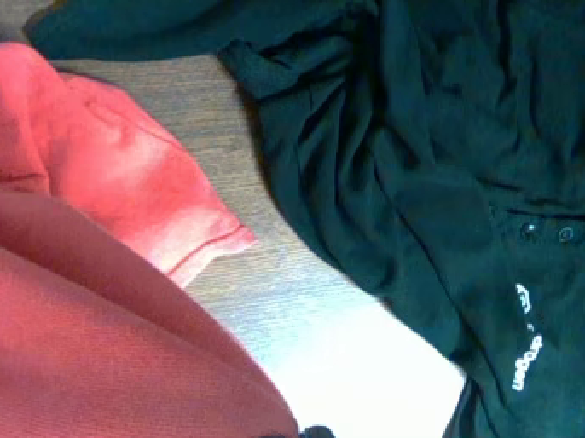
Tell me if the point at [98, 130] is beyond 800 millimeters from the camera. Yes or no?

no

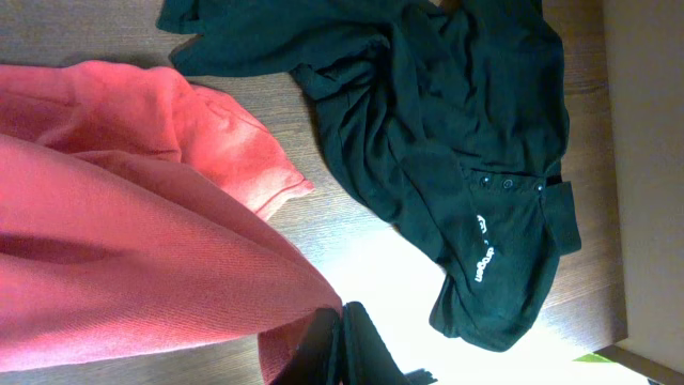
Tell me if the point at [544, 289] is beyond 200 millimeters from the camera. Yes or no?

yes

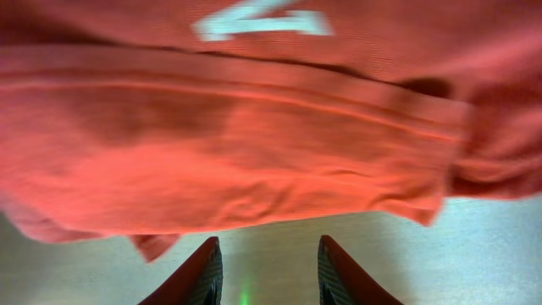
Tell me if the point at [470, 220] is beyond 400 millimeters from the camera. Yes or no?

no

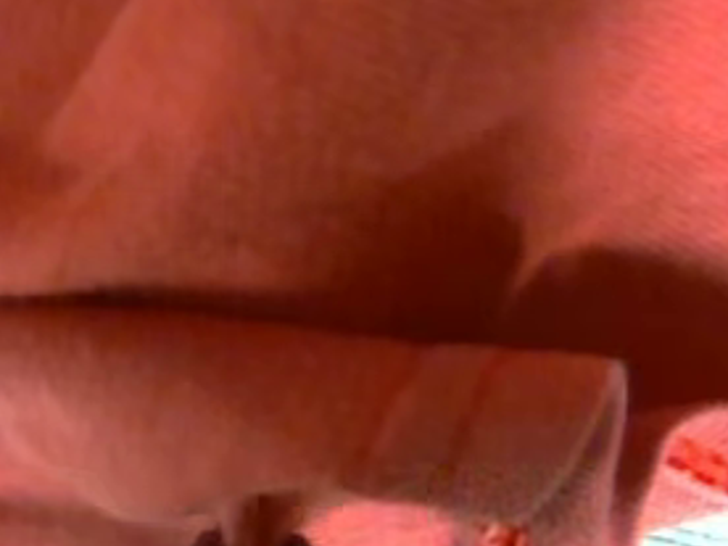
Tell me if the point at [431, 151] is beyond 40 millimeters from the camera. Yes or no?

yes

